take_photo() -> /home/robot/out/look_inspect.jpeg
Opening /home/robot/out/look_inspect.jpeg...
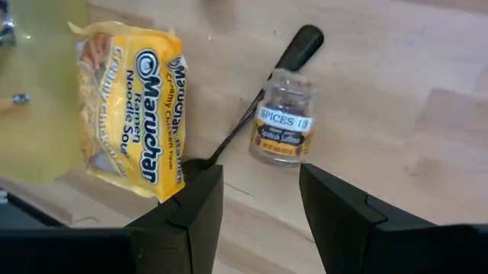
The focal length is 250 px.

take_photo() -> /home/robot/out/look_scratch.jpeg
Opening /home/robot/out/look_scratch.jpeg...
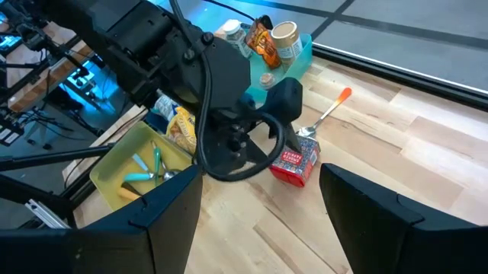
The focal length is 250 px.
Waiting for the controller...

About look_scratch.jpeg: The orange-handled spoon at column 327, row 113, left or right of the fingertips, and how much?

Looks like 165 millimetres right.

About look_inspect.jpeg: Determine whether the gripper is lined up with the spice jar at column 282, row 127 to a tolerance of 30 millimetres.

yep

